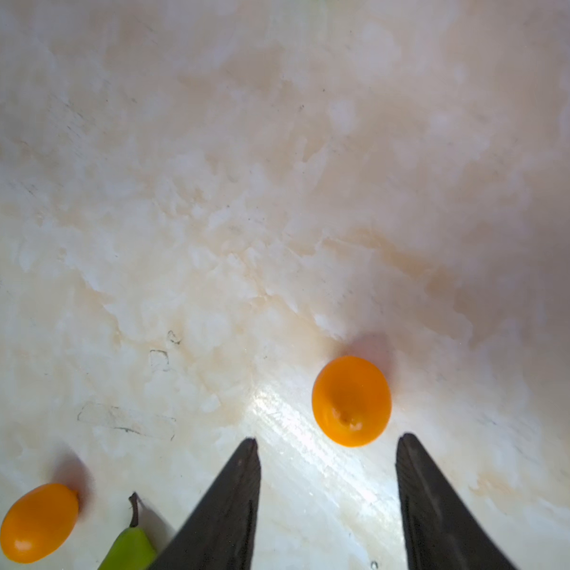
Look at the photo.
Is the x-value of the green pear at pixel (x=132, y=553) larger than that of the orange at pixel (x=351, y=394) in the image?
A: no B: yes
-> A: no
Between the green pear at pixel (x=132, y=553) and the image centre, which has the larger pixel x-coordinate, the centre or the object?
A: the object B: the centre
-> B: the centre
